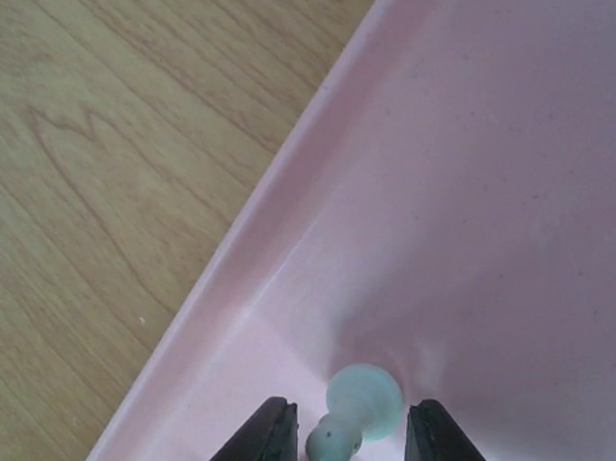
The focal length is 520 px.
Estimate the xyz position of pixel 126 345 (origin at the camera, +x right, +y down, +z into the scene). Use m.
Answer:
(-0.047, 0.030, 0.137)

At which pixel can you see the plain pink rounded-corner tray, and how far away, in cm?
(560,194), 8.2 cm

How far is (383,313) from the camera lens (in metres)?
0.099

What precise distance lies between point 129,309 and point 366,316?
6.6 cm

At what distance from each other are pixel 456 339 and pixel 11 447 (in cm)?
15.0

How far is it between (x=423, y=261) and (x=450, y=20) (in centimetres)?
4.2

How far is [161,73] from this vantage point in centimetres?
11.9

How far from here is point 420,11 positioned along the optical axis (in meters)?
0.086

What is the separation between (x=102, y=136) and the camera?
129mm

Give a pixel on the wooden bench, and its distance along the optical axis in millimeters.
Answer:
(88, 129), 131 millimeters

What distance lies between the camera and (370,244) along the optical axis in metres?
0.098

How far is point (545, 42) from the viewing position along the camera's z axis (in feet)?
0.261

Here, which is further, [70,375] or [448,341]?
[70,375]

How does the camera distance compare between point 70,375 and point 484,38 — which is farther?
point 70,375

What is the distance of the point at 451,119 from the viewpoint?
8.8 cm

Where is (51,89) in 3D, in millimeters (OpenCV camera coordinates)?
(-64, -35, 135)

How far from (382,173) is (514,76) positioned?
0.092ft

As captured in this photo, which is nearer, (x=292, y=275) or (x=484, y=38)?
(x=484, y=38)

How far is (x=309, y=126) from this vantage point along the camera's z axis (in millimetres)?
90
